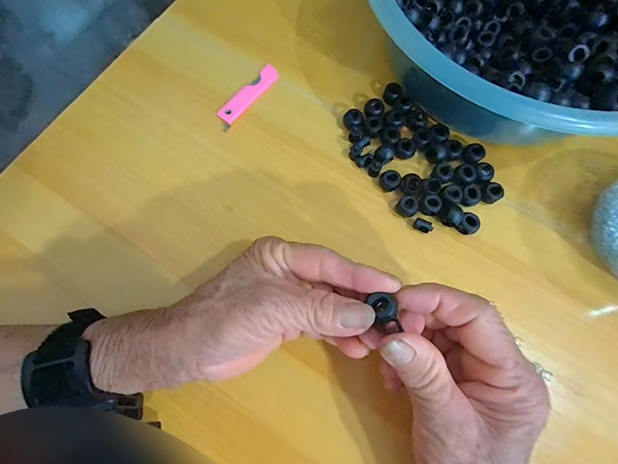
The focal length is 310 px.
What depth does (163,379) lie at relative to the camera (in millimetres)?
178

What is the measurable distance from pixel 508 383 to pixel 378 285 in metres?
0.074

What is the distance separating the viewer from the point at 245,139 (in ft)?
0.908

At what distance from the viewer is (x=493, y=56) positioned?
0.259m

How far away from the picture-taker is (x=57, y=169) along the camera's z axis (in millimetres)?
282

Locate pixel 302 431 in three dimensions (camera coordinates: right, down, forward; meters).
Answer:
(-0.005, 0.137, 0.216)

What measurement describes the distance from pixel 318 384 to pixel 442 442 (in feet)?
0.319

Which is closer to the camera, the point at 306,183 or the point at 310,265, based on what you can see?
the point at 310,265

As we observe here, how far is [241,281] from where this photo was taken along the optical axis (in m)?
0.177

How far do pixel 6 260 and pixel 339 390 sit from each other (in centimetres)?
28.8

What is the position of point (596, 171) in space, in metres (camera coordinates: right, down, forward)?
(0.247, -0.052, 0.271)

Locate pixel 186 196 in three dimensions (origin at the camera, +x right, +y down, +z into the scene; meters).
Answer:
(-0.103, -0.030, 0.265)

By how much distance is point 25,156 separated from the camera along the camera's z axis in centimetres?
27.8

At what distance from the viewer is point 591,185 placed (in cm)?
26.7

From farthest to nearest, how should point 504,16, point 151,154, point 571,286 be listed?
point 151,154 > point 504,16 > point 571,286

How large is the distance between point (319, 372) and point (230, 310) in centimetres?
9.9

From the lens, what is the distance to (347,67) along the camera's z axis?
303 millimetres

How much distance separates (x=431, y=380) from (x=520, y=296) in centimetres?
13.9

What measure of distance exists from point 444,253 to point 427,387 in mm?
122

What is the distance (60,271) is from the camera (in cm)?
26.2

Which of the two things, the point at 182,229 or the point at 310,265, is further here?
the point at 182,229

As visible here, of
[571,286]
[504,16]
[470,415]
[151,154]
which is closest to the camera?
[470,415]

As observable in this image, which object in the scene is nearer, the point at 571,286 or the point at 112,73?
the point at 571,286
